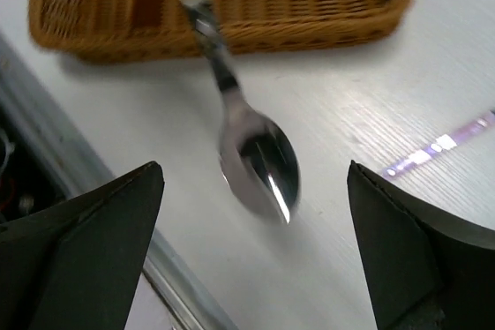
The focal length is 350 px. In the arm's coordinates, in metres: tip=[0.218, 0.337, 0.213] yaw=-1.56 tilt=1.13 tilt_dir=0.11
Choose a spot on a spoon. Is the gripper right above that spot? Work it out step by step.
Spoon: pixel (258, 159)
Spot straight below the gripper: (273, 181)
Gap right in the picture ≈ -0.008 m
Gap up in the picture ≈ 0.012 m
Picture right, in the arm's axes = (cos(yaw), sin(yaw)) = (cos(-1.56), sin(-1.56)) = (0.011, -1.000)
Picture up, in the arm's axes = (-sin(yaw), cos(yaw)) = (1.000, 0.011)
Move = gap right · picture right + gap up · picture up = -0.008 · (0.011, -1.000) + 0.012 · (1.000, 0.011) = (0.012, 0.008) m
Target = tip + move = (0.218, 0.337) + (0.012, 0.008) = (0.230, 0.345) m
Distance to move = √(0.012² + 0.008²) = 0.014 m
Lined up (within 0.02 m)? 0.014 < 0.02, so yes
